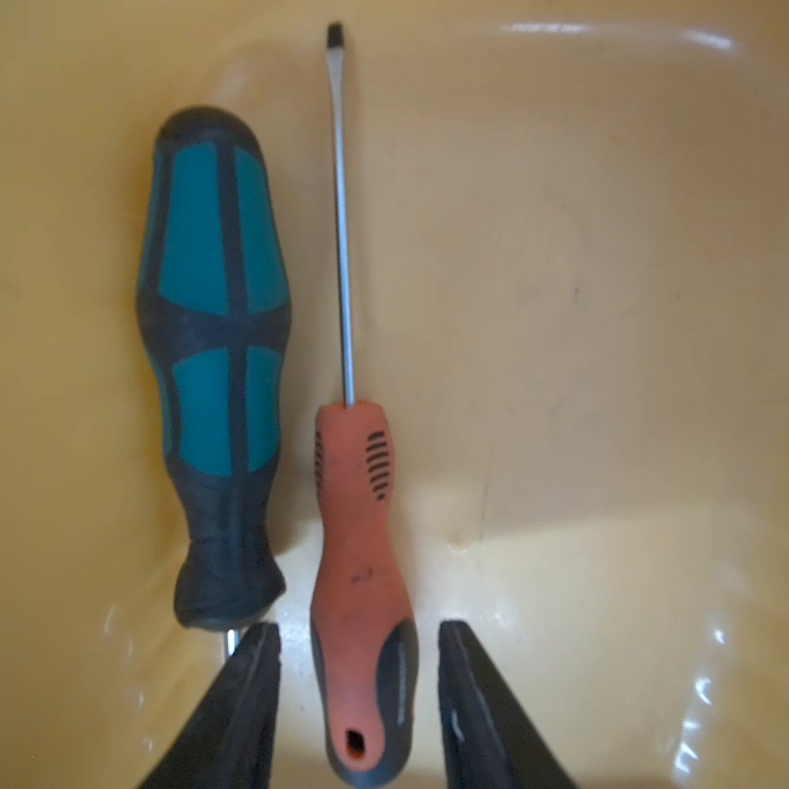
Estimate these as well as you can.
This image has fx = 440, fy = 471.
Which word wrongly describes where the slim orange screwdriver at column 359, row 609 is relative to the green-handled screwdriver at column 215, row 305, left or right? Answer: left
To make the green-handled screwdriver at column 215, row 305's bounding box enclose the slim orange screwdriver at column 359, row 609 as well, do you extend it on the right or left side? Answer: right
